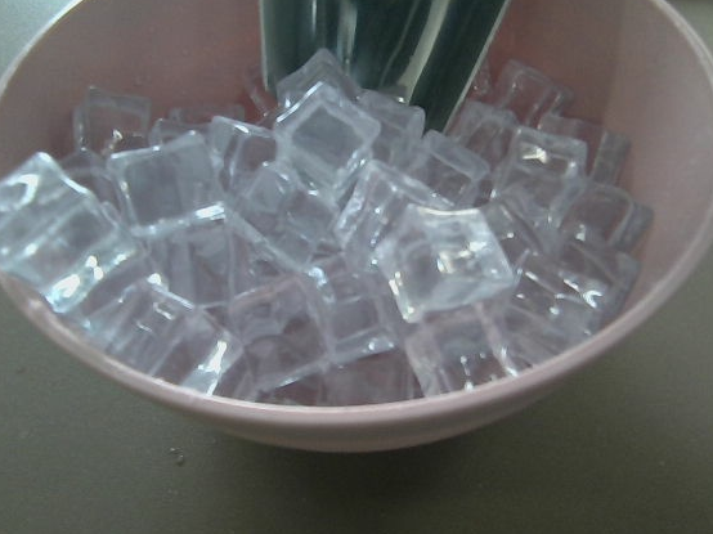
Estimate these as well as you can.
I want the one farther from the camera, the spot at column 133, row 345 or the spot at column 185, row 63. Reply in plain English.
Given the spot at column 133, row 345 and the spot at column 185, row 63, the farther one from the lens is the spot at column 185, row 63.
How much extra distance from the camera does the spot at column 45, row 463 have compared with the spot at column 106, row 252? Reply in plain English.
The depth gap between the spot at column 106, row 252 and the farther spot at column 45, row 463 is 6.5 cm.
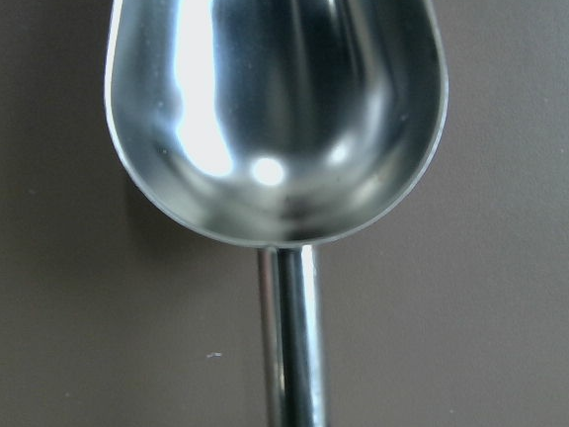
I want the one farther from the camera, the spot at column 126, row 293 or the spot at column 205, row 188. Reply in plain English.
Given the spot at column 126, row 293 and the spot at column 205, row 188, the farther one from the lens is the spot at column 126, row 293.
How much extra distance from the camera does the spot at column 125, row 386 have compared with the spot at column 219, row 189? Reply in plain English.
The depth gap between the spot at column 219, row 189 and the farther spot at column 125, row 386 is 4.5 cm.
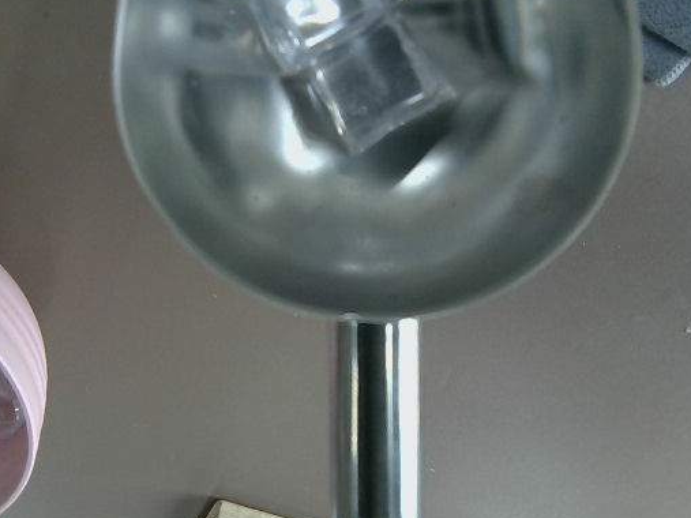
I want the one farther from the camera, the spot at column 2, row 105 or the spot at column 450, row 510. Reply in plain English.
Given the spot at column 2, row 105 and the spot at column 450, row 510, the farther one from the lens is the spot at column 450, row 510.
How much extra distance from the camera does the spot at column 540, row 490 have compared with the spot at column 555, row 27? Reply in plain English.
The depth gap between the spot at column 555, row 27 and the farther spot at column 540, row 490 is 33.8 cm.
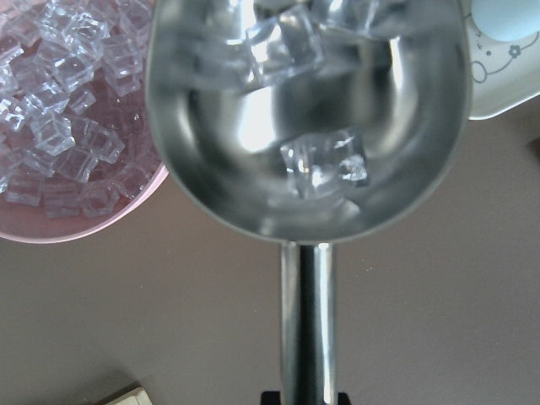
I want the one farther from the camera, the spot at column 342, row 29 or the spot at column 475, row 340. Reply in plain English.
Given the spot at column 342, row 29 and the spot at column 475, row 340, the farther one from the lens is the spot at column 475, row 340.
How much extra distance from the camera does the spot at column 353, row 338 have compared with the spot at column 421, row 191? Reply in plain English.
The depth gap between the spot at column 421, row 191 and the farther spot at column 353, row 338 is 22.2 cm.
